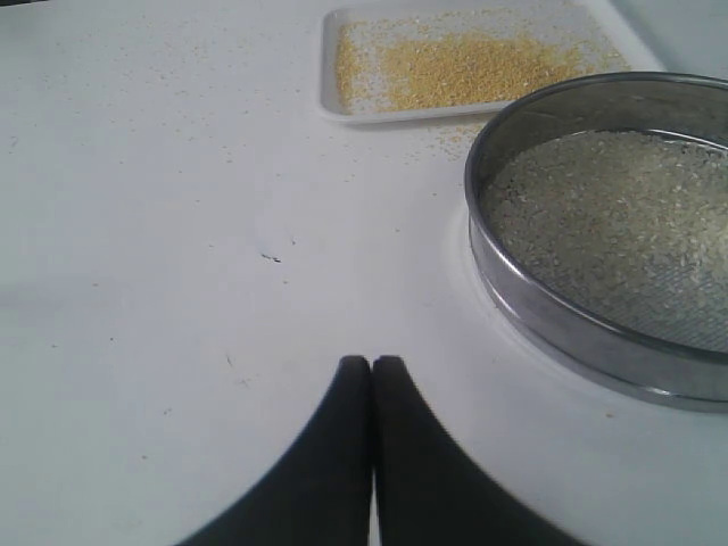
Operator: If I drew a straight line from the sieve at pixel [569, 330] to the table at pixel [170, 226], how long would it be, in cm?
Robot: 23.8 centimetres
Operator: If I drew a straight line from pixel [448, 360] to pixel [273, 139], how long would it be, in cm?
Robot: 22.2 centimetres
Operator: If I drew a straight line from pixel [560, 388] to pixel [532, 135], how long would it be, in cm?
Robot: 16.8 centimetres
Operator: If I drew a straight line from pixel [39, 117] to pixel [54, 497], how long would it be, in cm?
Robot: 33.5 centimetres
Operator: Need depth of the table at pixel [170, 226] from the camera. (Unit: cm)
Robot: 34.7 centimetres
